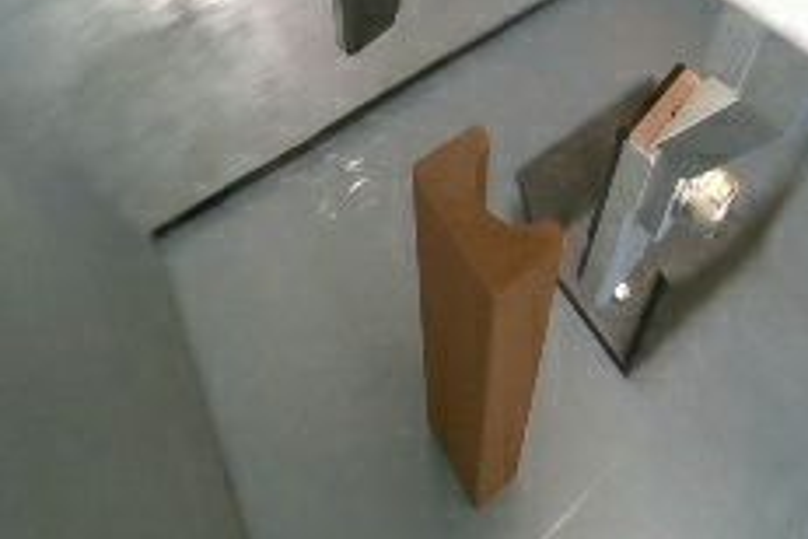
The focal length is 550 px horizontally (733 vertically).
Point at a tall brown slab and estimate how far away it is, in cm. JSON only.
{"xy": [487, 281], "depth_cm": 16.2}
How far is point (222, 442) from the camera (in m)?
0.298
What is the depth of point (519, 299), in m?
0.169
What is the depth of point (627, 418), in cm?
30.1
